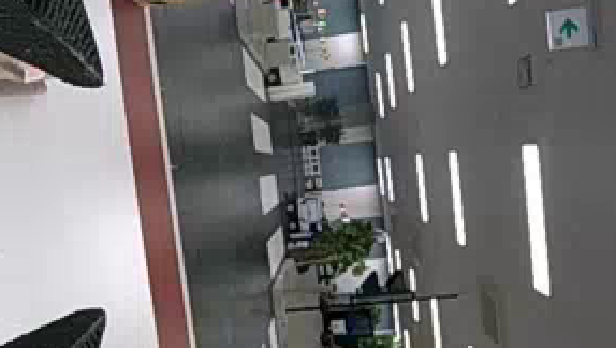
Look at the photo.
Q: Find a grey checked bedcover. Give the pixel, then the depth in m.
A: I can't spot any grey checked bedcover.
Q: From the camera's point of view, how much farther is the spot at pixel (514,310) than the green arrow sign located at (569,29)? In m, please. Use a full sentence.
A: The distance from the camera to the spot at pixel (514,310) exceeds that to the green arrow sign located at (569,29) by 1.8 m.
